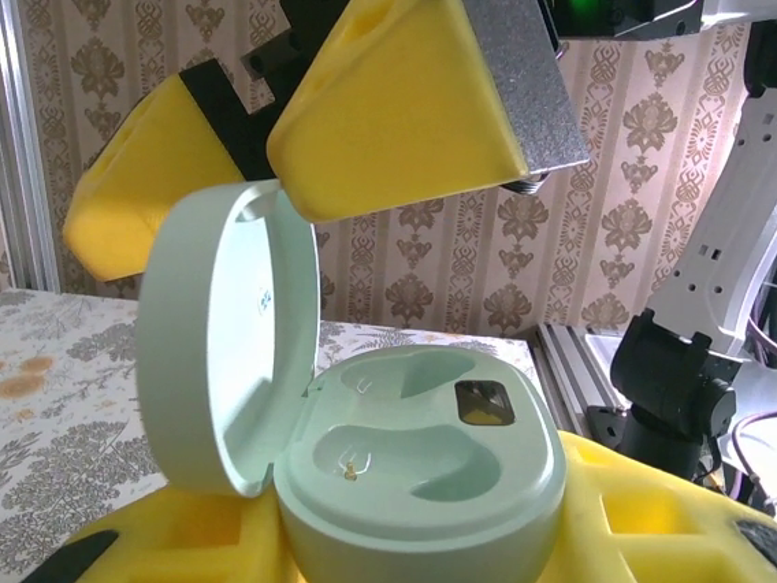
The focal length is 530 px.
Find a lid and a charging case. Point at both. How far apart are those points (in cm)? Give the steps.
Lid: at (241, 422), depth ~ 7.3 cm
Charging case: at (415, 459), depth ~ 7.1 cm
Offset in the image plane ~ 2.4 cm
Depth offset = 7.3 - 7.1 = 0.2 cm
Straight-line distance = sqrt(offset in the image plane**2 + depth offset**2) = sqrt(2.4**2 + 0.2**2) = 2.4 cm
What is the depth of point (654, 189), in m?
0.699
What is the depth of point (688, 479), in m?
0.432
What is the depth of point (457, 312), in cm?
76.3
